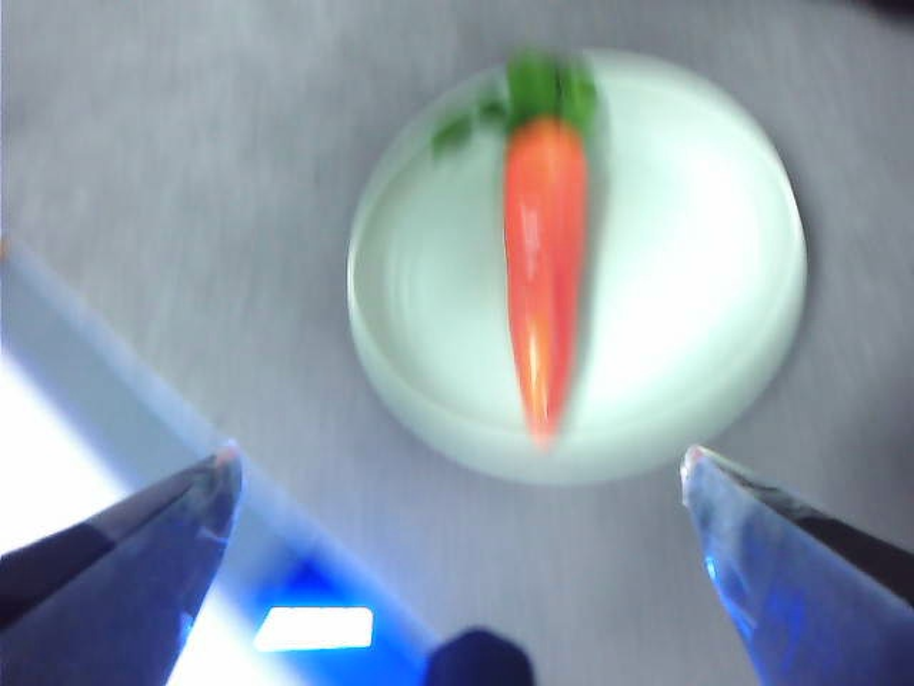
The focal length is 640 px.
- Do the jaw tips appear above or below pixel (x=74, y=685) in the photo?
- above
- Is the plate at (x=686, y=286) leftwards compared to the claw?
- no
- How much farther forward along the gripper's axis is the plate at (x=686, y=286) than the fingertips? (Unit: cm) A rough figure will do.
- approx. 16 cm
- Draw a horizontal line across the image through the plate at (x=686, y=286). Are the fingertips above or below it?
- below
